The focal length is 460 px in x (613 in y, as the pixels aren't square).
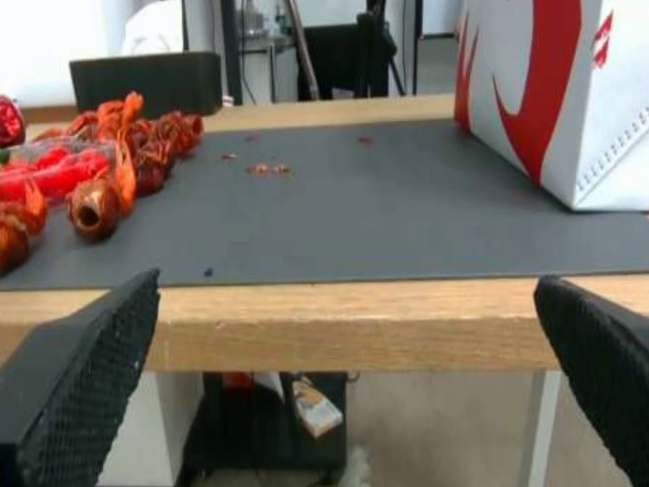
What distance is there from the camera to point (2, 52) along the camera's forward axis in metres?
0.848

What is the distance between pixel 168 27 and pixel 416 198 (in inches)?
23.92

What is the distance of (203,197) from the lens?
36.7 centimetres

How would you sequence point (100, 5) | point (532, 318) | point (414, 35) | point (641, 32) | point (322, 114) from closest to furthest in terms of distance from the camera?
point (532, 318)
point (641, 32)
point (322, 114)
point (100, 5)
point (414, 35)

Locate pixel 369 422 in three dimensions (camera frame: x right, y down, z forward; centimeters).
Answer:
(13.7, 40.7, 136.3)

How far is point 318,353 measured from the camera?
0.211 metres

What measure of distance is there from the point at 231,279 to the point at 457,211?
0.157 metres

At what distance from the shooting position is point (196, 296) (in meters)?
0.233

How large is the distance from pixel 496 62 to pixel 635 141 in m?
0.133

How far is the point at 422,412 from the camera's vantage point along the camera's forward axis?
139.9 centimetres

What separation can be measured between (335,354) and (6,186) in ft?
0.831

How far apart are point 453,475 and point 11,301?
3.880 feet

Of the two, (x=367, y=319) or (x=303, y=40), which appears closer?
(x=367, y=319)

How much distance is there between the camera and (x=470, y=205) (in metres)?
0.318

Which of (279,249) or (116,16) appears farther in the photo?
(116,16)

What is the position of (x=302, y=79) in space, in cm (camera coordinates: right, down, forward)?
(-14.1, -78.0, 292.9)

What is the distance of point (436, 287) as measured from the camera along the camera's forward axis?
8.93 inches

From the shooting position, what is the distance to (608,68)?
27.0 cm

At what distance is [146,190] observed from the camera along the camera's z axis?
1.236 feet

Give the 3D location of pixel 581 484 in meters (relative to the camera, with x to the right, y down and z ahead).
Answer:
(0.643, 0.453, 1.136)

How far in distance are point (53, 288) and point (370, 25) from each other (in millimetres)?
2148

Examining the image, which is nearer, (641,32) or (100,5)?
(641,32)

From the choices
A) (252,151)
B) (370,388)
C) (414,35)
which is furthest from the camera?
(414,35)
